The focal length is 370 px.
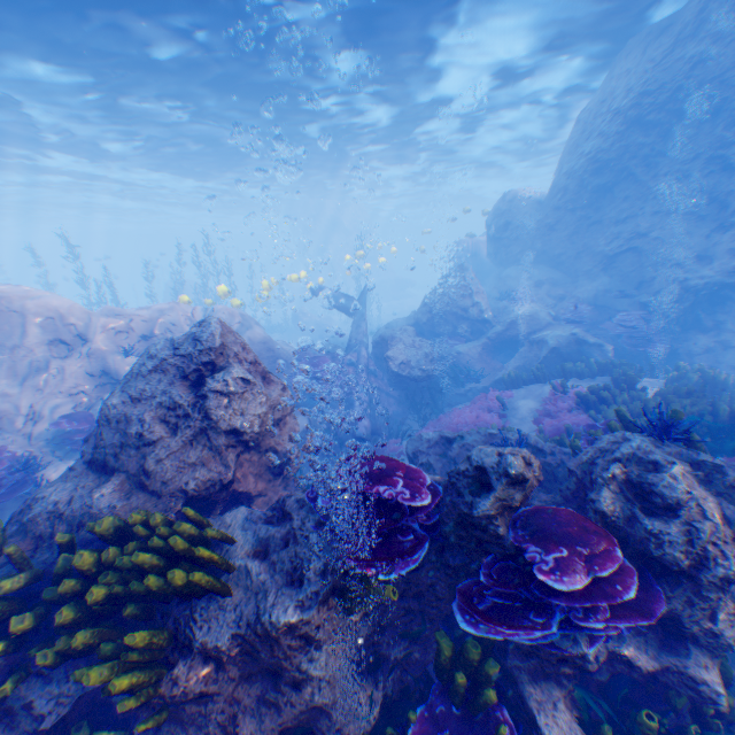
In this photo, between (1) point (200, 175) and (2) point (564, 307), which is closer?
(2) point (564, 307)

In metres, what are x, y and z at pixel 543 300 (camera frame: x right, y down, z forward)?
(8.03, -3.06, 16.73)

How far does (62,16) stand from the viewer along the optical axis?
35.1ft

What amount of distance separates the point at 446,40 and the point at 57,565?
1730cm

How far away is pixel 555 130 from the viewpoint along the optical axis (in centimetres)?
2316

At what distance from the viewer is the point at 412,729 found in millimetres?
3398

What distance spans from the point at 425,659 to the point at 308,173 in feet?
111

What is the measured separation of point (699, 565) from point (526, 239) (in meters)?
17.4

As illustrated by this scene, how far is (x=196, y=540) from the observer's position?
3631 mm

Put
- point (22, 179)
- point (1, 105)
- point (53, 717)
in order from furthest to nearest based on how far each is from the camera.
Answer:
1. point (22, 179)
2. point (1, 105)
3. point (53, 717)

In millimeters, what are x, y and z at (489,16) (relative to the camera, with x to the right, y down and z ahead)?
(3898, -11180, 11711)

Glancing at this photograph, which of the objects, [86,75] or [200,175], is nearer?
[86,75]

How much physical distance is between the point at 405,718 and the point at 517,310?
14.1 meters

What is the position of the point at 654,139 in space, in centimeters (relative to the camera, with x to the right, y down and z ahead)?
(1020, -811, 1308)

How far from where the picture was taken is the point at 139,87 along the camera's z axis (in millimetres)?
15070

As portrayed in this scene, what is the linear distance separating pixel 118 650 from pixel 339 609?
6.22 feet

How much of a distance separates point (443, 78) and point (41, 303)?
17.1 meters

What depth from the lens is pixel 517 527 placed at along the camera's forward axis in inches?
136

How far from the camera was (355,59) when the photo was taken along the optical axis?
13773 millimetres

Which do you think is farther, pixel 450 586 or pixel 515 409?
pixel 515 409

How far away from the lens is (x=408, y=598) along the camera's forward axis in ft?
13.0

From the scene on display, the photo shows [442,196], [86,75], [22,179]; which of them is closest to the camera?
[86,75]

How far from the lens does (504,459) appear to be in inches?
140
